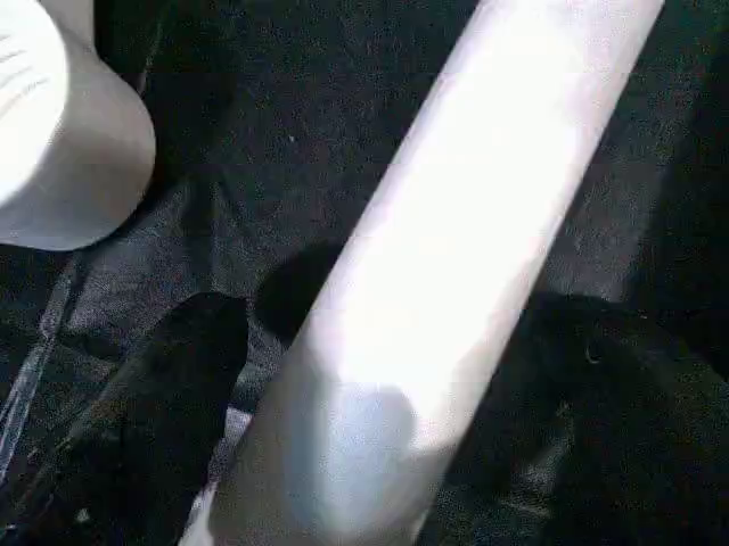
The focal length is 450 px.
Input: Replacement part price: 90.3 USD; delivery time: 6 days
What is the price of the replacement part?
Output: 90.3 USD
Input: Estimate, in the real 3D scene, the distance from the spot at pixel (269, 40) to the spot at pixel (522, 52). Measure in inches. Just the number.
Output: 3.0
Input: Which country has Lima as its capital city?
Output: Lima is the capital of Peru.
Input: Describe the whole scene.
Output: A smooth white cylinder runs diagonally through the view, brightly lit along its middle and shadowed near its lower end. A second white rounded object is partly visible in the upper left corner. The backdrop is dark with some creases, and black shapes sit near the bottom on both sides.
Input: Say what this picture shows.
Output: A long white tube-like object slants across the view, with another rounded white piece at the upper left, against a dark background.
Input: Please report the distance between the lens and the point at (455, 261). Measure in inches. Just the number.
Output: 3.0
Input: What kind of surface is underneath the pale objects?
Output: A dark, creased surface
